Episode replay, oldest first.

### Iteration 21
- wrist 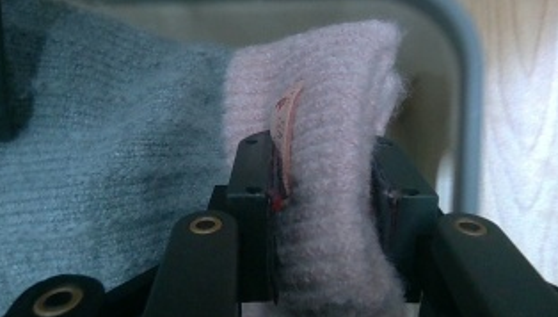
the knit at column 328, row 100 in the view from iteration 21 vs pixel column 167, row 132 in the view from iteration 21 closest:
The knit at column 328, row 100 in the view from iteration 21.

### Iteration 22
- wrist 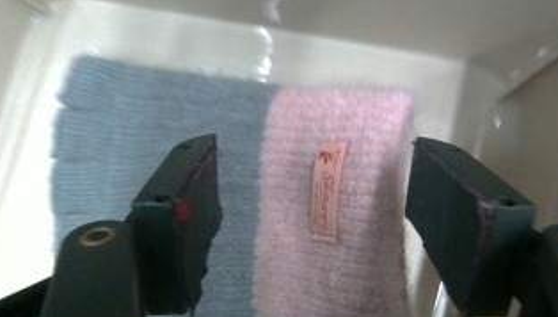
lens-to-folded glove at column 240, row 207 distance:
6 inches.
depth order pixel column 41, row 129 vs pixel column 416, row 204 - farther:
Pixel column 41, row 129.
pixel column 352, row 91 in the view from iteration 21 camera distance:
4 inches.
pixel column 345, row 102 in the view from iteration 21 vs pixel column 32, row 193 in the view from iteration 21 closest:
Pixel column 345, row 102 in the view from iteration 21.
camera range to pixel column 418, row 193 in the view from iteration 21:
3 inches.
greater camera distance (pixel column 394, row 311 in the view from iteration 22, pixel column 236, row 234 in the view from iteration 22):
Pixel column 236, row 234 in the view from iteration 22.
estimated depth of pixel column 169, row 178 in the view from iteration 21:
5 inches.
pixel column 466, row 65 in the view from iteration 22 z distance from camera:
6 inches.
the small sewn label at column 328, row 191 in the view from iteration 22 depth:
5 inches.
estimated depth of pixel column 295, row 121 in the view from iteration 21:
4 inches.
